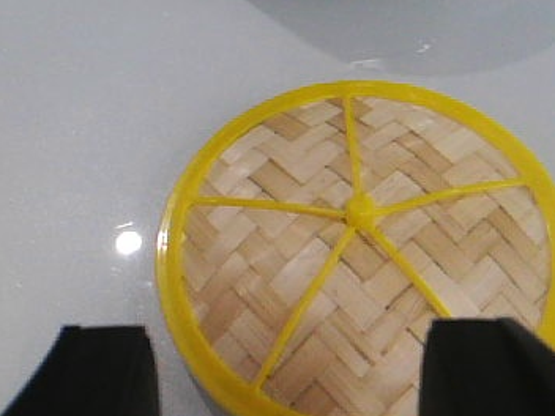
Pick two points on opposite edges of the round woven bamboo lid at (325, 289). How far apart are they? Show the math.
True size ≈ 21.8 cm
Edges: (203, 387), (515, 138)
Size in pixels = √((515 - 203)² + (387 - 138)²) = 399 px
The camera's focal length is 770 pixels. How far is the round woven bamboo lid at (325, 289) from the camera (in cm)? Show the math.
Depth = focal length · true size / size in pixels = 770 · 21.8 / 399 = 42.1 cm
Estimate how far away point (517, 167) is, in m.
0.427
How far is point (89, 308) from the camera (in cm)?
42.4
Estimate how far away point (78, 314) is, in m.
0.423
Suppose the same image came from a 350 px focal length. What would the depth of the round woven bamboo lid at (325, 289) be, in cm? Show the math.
Depth = focal length · true size / size in pixels = 350 · 21.8 / 399 = 19.1 cm
